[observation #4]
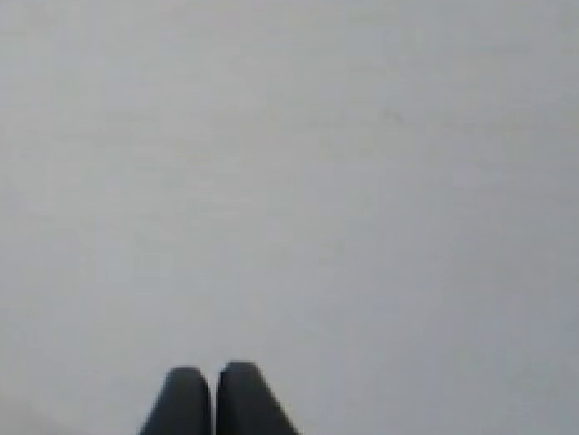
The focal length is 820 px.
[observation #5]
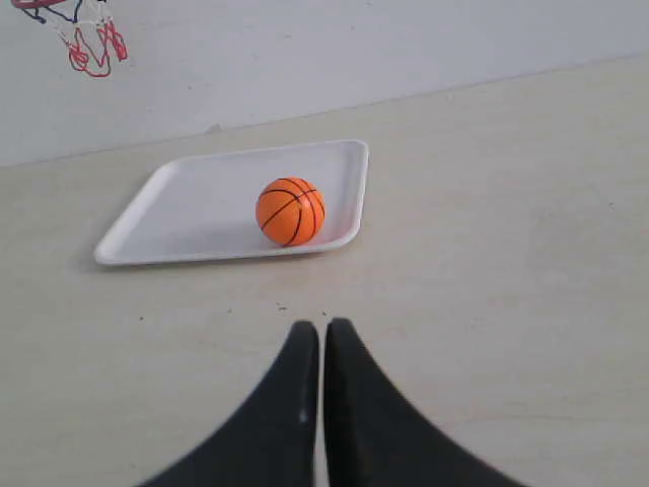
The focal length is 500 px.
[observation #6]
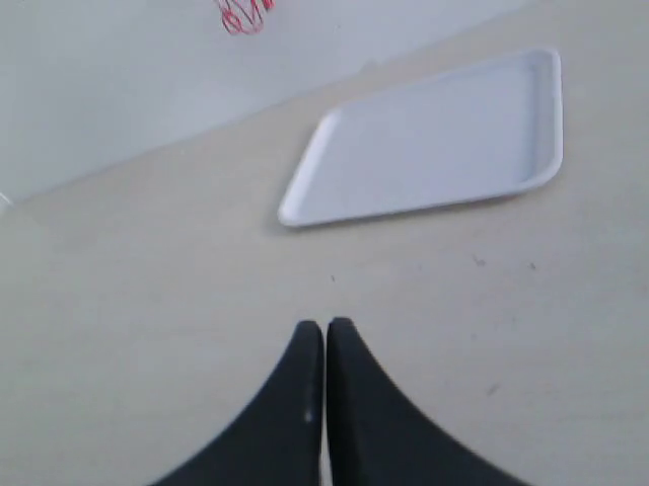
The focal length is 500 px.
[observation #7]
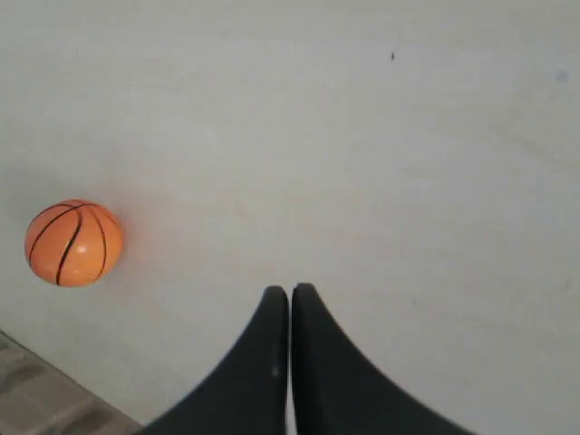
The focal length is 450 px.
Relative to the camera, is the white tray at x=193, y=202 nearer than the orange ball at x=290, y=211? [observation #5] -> No
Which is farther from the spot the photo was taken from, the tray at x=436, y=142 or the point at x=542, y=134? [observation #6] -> The farther one is the tray at x=436, y=142.
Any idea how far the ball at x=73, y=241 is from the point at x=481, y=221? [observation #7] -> I'd say 9.6 in.
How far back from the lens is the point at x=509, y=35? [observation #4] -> I'd say 7.7 in.
